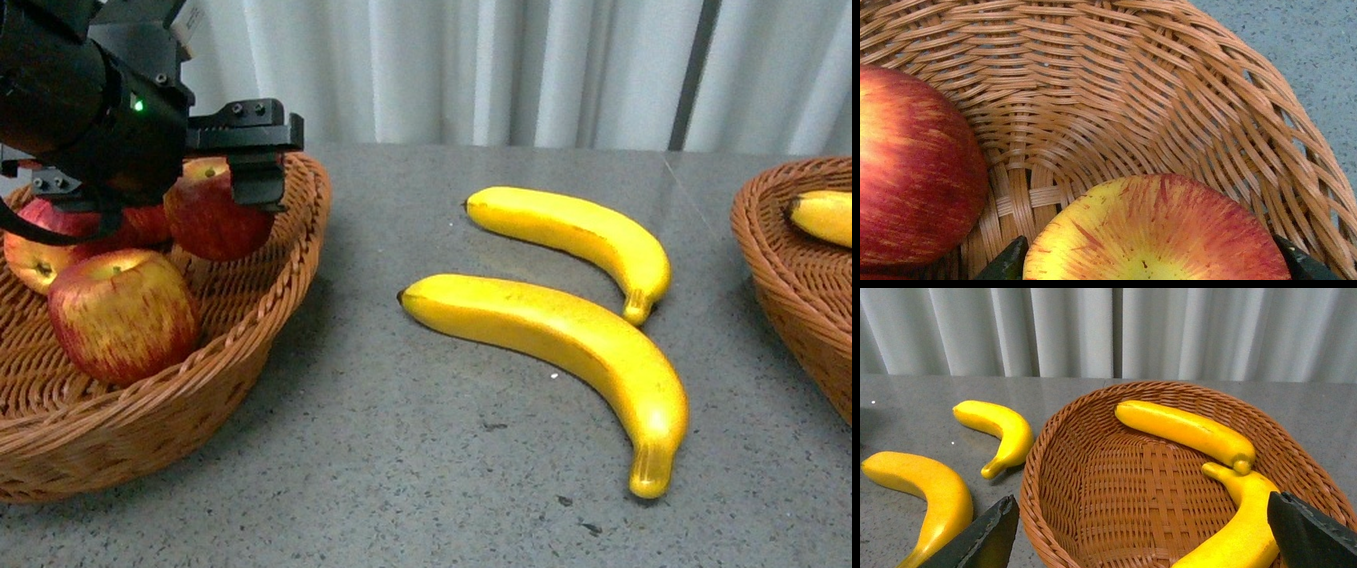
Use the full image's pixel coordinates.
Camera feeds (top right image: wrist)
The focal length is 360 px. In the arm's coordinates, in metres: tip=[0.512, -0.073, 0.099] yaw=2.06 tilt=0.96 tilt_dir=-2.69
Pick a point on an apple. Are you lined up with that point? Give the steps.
Apple: pixel (1161, 250)
Spot straight below the gripper: (1142, 242)
Gap right in the image ≈ 0.001 m
Gap up in the image ≈ -0.007 m
Image right, in the arm's axes = (cos(yaw), sin(yaw)) = (cos(2.06), sin(2.06)) = (-0.470, 0.883)
Image up, in the arm's axes = (-sin(yaw), cos(yaw)) = (-0.883, -0.470)
Move = gap right × image right + gap up × image up = 0.001 × (-0.470, 0.883) + (-0.007) × (-0.883, -0.470) = (0.006, 0.004) m
Goal = tip + move = (0.512, -0.073) + (0.006, 0.004) = (0.518, -0.069) m
Length of the move = √(0.006² + 0.004²) = 0.007 m
Lined up (within 0.02 m)? 0.007 < 0.02, so yes
